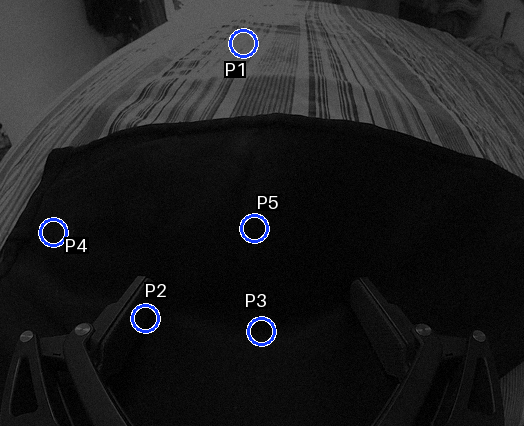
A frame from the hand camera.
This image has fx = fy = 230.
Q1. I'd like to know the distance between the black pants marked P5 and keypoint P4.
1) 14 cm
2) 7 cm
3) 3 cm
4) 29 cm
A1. 1

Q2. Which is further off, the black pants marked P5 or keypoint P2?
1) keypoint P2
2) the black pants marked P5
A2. 2

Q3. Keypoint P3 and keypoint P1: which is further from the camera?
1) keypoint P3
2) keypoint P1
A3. 2

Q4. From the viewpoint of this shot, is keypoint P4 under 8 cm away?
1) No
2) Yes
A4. 1

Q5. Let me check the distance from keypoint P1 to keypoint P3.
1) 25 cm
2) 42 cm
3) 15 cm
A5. 2

